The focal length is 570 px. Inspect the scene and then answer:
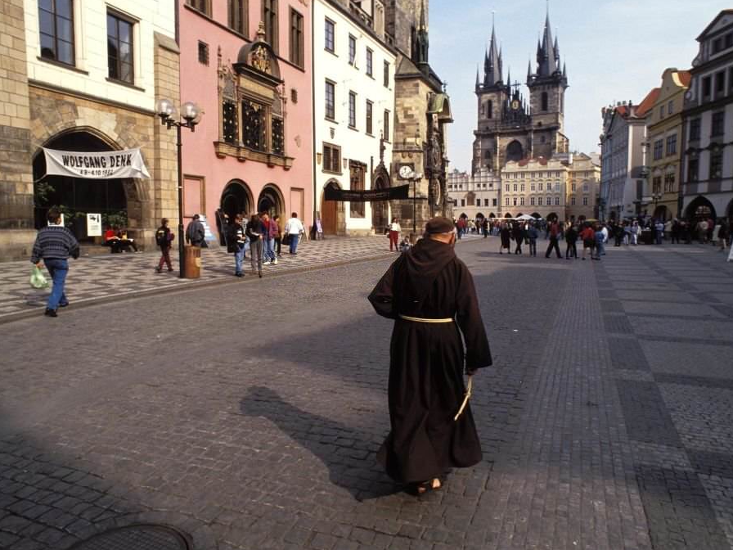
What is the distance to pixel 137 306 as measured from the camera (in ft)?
33.1

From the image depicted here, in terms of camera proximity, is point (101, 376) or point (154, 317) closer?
point (101, 376)

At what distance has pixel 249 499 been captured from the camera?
131 inches

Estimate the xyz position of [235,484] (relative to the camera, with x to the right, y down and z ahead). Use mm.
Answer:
(-814, 1299, 3488)

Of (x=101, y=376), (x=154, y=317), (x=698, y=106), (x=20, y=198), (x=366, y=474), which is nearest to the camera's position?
(x=366, y=474)

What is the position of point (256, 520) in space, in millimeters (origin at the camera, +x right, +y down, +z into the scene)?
(-606, 1353, 3103)

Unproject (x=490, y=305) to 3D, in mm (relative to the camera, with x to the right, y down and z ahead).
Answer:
(2301, 571, 10625)

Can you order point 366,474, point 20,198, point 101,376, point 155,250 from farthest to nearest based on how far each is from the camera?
point 155,250 → point 20,198 → point 101,376 → point 366,474

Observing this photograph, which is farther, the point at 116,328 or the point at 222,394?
the point at 116,328

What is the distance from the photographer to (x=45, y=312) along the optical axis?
902 cm

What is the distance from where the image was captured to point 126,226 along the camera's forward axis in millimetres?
20955

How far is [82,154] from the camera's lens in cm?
1780

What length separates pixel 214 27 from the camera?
24.2 metres

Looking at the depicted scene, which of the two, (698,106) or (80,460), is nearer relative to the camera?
(80,460)

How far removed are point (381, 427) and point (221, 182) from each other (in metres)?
21.9

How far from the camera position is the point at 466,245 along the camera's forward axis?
3482 centimetres

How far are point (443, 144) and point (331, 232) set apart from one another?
1954 centimetres

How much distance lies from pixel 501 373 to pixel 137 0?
20.4m

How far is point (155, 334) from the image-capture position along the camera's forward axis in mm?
7825

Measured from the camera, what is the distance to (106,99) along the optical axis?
751 inches

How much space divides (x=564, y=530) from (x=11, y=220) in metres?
17.3

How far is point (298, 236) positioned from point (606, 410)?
1847 cm

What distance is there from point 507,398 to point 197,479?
9.50 feet
